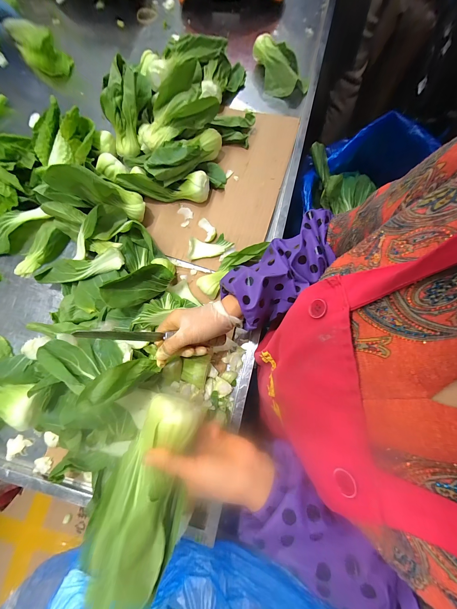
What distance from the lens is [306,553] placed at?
0.23 m

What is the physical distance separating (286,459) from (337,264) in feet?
0.72

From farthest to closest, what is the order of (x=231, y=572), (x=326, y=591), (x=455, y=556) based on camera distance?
(x=231, y=572), (x=326, y=591), (x=455, y=556)

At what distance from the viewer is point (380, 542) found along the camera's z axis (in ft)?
0.57

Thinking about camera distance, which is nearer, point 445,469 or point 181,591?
point 445,469

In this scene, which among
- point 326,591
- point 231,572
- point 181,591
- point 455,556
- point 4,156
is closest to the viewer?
point 455,556

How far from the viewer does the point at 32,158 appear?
0.50m

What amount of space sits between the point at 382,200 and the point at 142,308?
1.176ft

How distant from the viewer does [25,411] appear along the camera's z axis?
1.310 ft

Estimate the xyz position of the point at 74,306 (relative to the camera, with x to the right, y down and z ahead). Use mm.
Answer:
(-279, 4, 439)

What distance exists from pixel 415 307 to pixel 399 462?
10.9 centimetres

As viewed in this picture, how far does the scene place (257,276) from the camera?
12.99 inches

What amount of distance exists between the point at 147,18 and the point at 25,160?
1.697 feet

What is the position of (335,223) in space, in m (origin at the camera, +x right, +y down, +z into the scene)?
(0.146, -0.111, 0.333)

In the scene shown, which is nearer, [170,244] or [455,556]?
[455,556]

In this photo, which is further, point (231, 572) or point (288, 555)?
point (231, 572)

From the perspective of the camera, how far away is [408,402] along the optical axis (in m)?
0.17

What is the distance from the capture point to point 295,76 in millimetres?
556

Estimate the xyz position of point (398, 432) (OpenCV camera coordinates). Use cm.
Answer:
(11.5, 8.7, 16.4)

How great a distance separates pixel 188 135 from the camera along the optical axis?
502 millimetres

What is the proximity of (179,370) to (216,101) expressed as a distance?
515 mm

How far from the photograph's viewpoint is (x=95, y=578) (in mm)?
233

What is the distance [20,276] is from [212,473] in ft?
1.77
